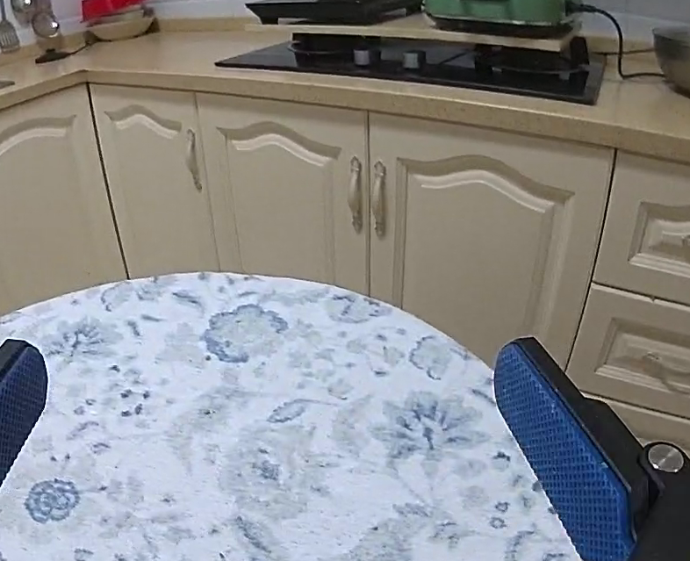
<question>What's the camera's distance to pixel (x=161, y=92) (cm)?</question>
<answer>Around 104.2cm</answer>
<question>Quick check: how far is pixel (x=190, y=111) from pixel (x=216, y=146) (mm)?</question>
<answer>Around 91mm</answer>
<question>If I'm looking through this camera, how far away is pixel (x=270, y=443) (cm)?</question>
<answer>Around 35.6cm</answer>
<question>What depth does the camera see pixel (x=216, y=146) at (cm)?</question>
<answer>Around 103.7cm</answer>
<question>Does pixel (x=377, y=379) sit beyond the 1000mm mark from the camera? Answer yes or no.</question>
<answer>No</answer>
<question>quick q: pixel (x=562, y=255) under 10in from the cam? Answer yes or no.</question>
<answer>No</answer>
